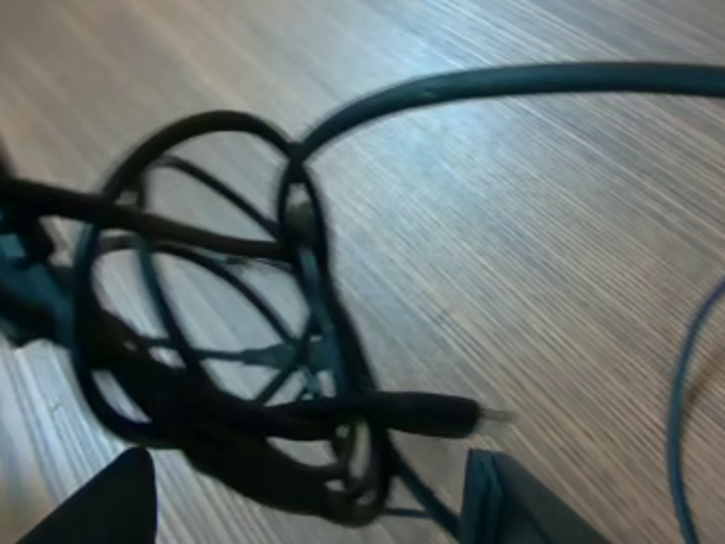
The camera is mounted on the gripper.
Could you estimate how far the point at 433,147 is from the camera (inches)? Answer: 13.8 inches
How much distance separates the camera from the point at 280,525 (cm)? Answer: 34.2 centimetres
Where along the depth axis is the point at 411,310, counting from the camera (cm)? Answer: 33.7 centimetres
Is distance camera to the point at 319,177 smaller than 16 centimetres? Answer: Nope
